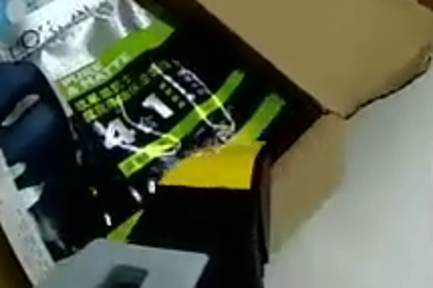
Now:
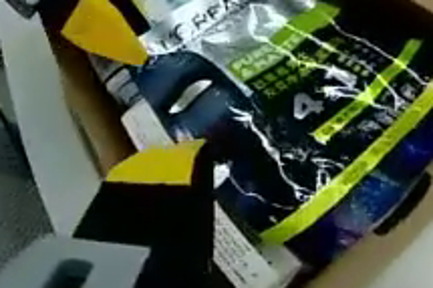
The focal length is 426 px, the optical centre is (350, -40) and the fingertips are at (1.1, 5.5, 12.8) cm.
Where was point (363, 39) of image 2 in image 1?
[187, 67]
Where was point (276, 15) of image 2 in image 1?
[114, 30]
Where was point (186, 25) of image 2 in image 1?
[33, 32]
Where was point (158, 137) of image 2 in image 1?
out of view
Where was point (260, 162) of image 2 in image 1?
[68, 189]
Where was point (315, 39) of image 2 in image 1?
[142, 61]
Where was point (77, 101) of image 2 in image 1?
out of view
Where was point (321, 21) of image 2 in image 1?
[152, 41]
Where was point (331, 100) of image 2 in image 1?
[143, 130]
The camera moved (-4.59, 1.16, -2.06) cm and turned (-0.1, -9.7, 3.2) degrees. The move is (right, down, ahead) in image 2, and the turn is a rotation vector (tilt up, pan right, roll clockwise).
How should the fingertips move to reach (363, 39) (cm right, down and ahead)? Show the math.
Match in image 1: (187, 67)
Lens distortion: too large to triangulate
Estimated depth: about 21.1 cm
Right of the camera = (x - centre x) * depth / focal length = (363 - 350) * 21.1 / 426 = 0.6 cm
Down from the camera = (y - centre y) * depth / focal length = (39 - (-40)) * 21.1 / 426 = 3.9 cm
From the fingertips = (right, down, depth) - fingertips = (0.6, 3.9, 21.1) - (1.1, 5.5, 12.8) = (-0.5, -1.6, 8.3) cm
Between the fingers? no
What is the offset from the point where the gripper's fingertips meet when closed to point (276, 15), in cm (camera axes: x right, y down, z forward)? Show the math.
Match in image 1: (114, 30)
Lens distortion: too large to triangulate
Estimated depth: about 23.9 cm
Right of the camera = (x - centre x) * depth / focal length = (276 - 350) * 23.9 / 426 = -4.2 cm
Down from the camera = (y - centre y) * depth / focal length = (15 - (-40)) * 23.9 / 426 = 3.1 cm
From the fingertips = (right, down, depth) - fingertips = (-4.2, 3.1, 23.9) - (1.1, 5.5, 12.8) = (-5.3, -2.4, 11.1) cm
Between the fingers? no
